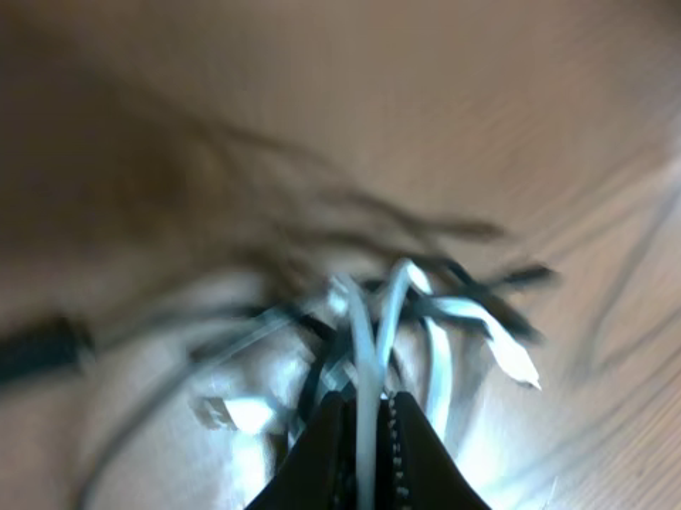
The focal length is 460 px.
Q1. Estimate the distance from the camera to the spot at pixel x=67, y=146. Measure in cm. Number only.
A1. 13.7

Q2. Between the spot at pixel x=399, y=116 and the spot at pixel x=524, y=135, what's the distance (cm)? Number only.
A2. 5.4

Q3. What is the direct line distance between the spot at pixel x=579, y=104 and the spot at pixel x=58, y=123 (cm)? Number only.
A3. 18.8

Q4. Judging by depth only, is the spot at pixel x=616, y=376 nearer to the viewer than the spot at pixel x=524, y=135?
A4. Nope

